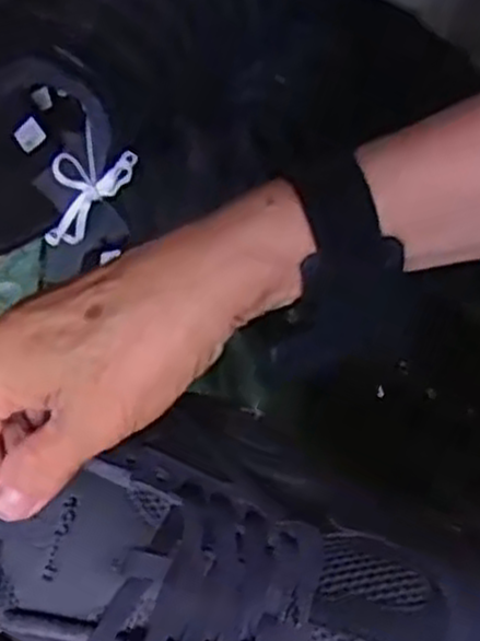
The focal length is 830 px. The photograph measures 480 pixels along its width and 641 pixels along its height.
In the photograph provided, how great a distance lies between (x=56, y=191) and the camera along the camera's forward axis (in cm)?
88.8

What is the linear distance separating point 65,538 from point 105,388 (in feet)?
0.235

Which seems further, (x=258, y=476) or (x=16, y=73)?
(x=16, y=73)

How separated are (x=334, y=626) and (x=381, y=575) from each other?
0.026 metres

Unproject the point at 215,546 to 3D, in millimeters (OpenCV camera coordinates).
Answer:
(-9, 88, 315)

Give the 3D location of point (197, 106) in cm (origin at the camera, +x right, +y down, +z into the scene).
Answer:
(-4.4, -21.9, 92.7)

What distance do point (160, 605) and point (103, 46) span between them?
694mm

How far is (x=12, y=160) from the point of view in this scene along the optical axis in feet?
2.914

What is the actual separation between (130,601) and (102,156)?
0.651 m

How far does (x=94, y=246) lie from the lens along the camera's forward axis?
0.975 m

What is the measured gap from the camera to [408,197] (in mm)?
272

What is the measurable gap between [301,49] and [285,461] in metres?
0.711

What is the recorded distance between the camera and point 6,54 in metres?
0.834

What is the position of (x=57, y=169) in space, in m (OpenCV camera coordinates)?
(-0.181, -0.146, 0.873)

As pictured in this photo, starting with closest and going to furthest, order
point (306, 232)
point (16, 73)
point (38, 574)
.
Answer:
point (306, 232) < point (38, 574) < point (16, 73)

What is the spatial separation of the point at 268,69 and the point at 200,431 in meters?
0.691

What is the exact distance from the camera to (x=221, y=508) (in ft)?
1.060

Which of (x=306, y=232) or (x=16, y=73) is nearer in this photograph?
(x=306, y=232)

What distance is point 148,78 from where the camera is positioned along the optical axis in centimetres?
90.7

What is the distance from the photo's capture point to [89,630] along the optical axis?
0.308m

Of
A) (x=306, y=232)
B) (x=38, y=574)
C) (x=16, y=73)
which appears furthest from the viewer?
(x=16, y=73)

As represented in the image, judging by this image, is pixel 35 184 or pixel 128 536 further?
pixel 35 184

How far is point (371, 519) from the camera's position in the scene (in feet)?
1.104
